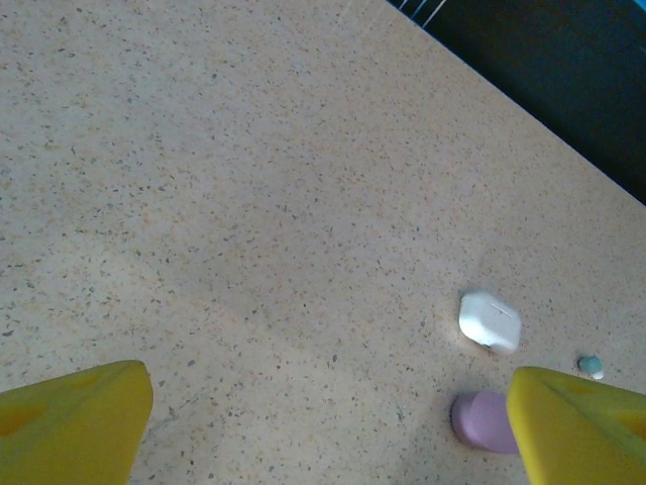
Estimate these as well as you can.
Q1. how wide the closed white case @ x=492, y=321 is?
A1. Roughly 5.7 centimeters

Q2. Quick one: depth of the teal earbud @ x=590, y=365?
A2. Roughly 37.2 centimeters

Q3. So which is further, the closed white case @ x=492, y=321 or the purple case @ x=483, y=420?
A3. The closed white case

